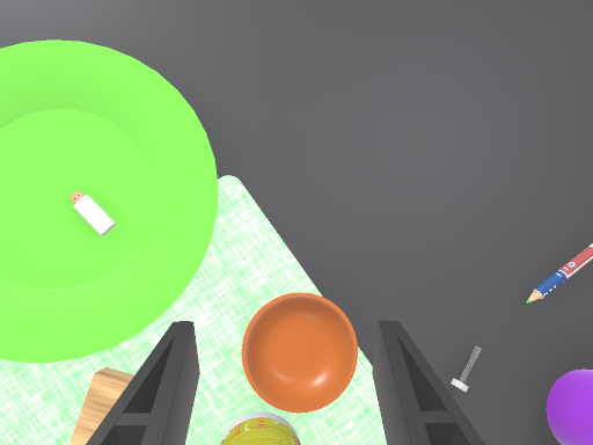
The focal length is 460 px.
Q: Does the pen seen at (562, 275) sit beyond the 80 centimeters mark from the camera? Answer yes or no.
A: No
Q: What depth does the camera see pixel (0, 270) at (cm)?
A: The distance from the camera to pixel (0, 270) is 32.7 centimeters.
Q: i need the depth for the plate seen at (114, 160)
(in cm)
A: The camera is separated from the plate seen at (114, 160) by 34.5 centimeters.
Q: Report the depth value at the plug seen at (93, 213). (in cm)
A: The camera depth at the plug seen at (93, 213) is 33.1 centimeters.
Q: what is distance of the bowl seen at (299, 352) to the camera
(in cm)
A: Along the camera's viewing axis, the bowl seen at (299, 352) is 33.7 centimeters out.
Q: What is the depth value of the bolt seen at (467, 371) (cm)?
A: The bolt seen at (467, 371) appears at a camera distance of 34.3 centimeters.
